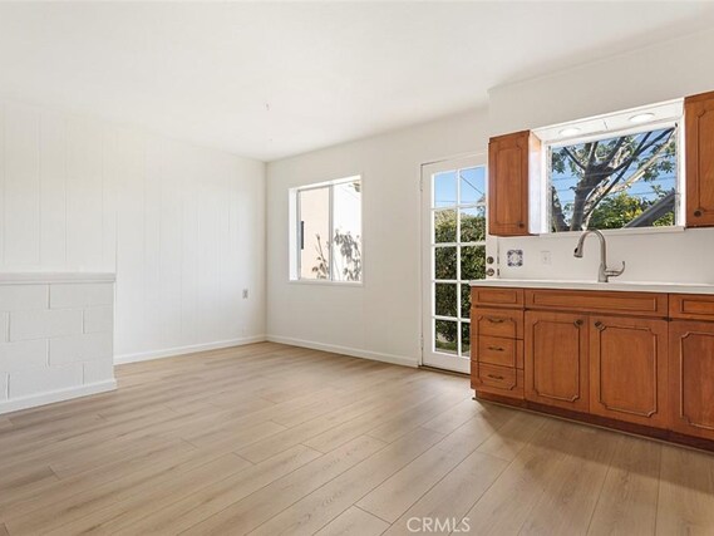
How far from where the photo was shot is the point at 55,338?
3192mm

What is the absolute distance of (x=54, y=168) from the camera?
395 centimetres

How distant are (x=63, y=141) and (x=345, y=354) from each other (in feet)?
11.8

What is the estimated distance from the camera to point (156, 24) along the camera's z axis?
2503 millimetres

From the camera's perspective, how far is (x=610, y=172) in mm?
2955

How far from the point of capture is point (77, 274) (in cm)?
328

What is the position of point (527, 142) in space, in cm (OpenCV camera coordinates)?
(131, -96, 301)

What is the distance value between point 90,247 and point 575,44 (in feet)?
15.2

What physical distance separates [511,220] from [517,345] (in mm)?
960

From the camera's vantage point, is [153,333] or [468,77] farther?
[153,333]

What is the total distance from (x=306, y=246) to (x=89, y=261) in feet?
8.01

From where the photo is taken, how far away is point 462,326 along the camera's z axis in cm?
378

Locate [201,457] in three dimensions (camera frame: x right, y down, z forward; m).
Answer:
(-0.83, 1.02, 2.18)

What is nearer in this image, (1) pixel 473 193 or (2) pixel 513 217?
(2) pixel 513 217

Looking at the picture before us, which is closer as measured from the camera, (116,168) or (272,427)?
(272,427)

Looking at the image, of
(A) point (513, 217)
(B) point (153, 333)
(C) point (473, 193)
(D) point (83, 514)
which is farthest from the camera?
(B) point (153, 333)

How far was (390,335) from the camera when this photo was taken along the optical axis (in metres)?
4.34

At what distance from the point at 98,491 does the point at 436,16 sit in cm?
305

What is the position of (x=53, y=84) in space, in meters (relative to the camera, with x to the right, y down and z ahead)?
(-2.48, -1.50, 3.38)

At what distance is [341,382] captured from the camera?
11.7ft

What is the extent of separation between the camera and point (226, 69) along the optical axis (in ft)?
10.0

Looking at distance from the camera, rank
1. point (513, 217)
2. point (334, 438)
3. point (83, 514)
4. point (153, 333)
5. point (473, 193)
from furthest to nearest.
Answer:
point (153, 333) > point (473, 193) > point (513, 217) > point (334, 438) > point (83, 514)

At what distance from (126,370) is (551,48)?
4631 mm
